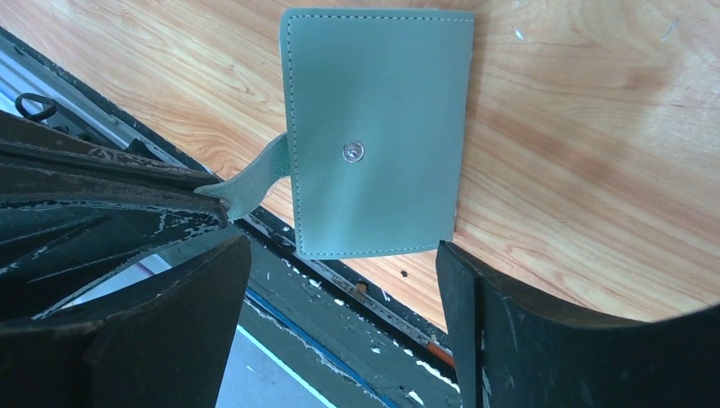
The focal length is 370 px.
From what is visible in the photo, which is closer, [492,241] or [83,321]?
[83,321]

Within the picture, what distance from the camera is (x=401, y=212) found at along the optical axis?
0.550ft

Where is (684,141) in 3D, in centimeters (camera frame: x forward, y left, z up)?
(12.5, -11.4, 2.1)

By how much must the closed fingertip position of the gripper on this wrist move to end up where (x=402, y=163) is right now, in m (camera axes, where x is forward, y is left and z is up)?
(0.008, -0.026, 0.035)

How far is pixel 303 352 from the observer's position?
309 millimetres

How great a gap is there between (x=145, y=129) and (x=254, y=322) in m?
0.202

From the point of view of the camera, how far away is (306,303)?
28.9 centimetres

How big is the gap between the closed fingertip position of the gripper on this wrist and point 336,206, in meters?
0.019

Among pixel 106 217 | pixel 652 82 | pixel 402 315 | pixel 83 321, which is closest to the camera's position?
pixel 83 321

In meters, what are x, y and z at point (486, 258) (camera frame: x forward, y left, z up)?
(0.185, -0.066, -0.029)

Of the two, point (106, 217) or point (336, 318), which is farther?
point (336, 318)

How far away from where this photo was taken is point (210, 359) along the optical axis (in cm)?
11.0

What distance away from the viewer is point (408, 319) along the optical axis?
243 millimetres

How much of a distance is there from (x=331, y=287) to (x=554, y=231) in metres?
0.161

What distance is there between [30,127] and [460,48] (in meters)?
0.142

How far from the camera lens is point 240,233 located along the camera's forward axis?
0.986ft

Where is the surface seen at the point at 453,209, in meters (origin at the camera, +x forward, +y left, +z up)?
(0.175, -0.047, -0.004)

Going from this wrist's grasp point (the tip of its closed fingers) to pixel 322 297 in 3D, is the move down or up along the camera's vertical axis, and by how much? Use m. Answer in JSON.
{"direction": "down", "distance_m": 0.054}

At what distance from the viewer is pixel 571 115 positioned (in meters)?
0.140

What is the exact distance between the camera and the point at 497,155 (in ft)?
0.531

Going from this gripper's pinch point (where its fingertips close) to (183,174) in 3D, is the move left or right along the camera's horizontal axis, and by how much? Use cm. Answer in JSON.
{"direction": "left", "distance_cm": 5.0}

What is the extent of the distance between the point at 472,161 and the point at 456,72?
0.042 metres

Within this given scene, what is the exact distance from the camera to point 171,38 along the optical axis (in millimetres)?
253

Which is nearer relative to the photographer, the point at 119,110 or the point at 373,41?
the point at 373,41

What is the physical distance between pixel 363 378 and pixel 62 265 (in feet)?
0.754

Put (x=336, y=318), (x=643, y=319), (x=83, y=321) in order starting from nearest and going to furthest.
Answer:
(x=83, y=321), (x=643, y=319), (x=336, y=318)

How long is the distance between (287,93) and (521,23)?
0.305 ft
